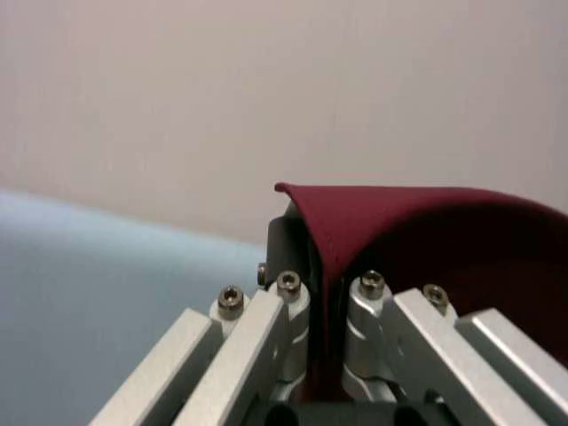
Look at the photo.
Less than 30 inches from the camera: is that where the point at (170,264) is? Answer: yes
Less than 10 inches from the camera: is that where the point at (548,196) is? Answer: no
Less than 40 inches from the camera: is that where the point at (182,43) is? Answer: yes
Less than 40 inches from the camera: is that where the point at (561,59) is? Answer: yes
Less than 30 inches from the camera: is that where the point at (90,264) is? Answer: yes
Less than 40 inches from the camera: is that where the point at (76,94) is? Answer: yes
